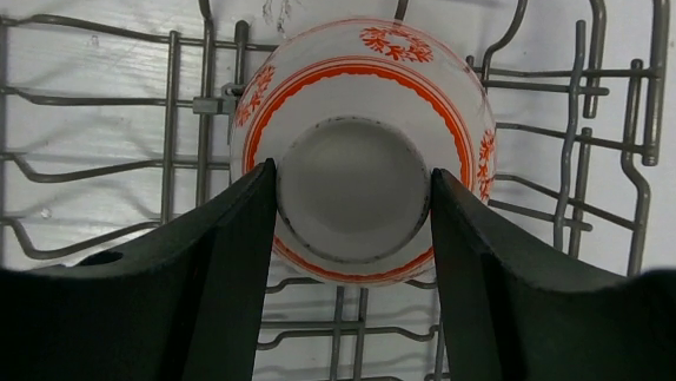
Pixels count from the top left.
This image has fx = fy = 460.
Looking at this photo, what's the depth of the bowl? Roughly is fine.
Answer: approximately 15 cm
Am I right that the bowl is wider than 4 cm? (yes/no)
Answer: yes
